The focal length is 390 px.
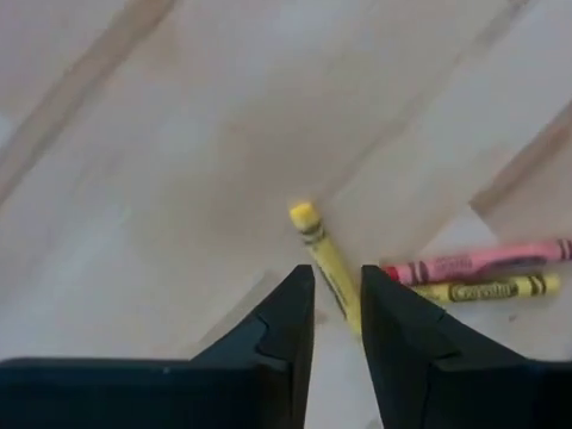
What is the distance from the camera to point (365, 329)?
9.3 cm

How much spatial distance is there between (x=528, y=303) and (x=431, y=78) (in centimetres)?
10.4

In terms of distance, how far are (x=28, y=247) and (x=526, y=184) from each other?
186mm

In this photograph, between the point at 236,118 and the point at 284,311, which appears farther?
the point at 236,118

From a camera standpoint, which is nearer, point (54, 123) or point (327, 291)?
point (54, 123)

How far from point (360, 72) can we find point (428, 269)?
0.078 m

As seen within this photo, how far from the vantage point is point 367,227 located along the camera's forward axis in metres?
0.146

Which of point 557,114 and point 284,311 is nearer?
point 284,311

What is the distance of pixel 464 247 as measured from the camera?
0.493 feet

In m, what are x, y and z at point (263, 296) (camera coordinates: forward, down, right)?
(0.150, 0.032, -0.008)

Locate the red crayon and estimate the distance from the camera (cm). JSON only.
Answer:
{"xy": [491, 257], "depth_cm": 14.8}

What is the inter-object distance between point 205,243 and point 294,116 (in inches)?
2.21

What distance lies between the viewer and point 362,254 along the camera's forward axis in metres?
0.148

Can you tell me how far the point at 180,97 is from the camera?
13.0 cm

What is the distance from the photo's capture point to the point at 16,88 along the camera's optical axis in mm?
127

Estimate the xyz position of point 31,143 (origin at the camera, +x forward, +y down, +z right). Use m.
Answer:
(0.131, -0.023, -0.084)

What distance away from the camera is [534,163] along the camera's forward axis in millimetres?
144

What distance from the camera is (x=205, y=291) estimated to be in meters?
0.147

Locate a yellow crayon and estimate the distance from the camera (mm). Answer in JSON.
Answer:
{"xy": [328, 265], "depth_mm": 144}
